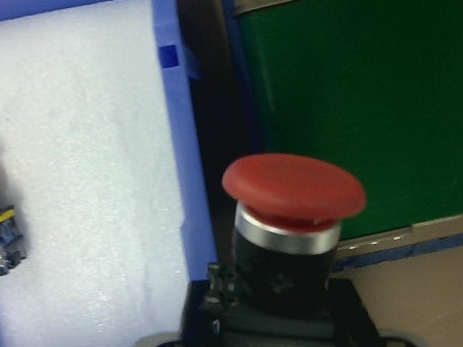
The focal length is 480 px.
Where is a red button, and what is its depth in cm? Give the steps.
Position in the image: (294, 192)
Endpoints: (222, 180), (365, 204)
Apparent size = sqrt((365 - 222)**2 + (204 - 180)**2) = 145 px
Physical size ~ 4.3 cm
Depth = focal length * physical size / apparent size = 480 * 4.3 / 145 = 14.2 cm
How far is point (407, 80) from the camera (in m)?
0.289
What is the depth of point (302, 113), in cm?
29.1
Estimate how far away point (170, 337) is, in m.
0.124
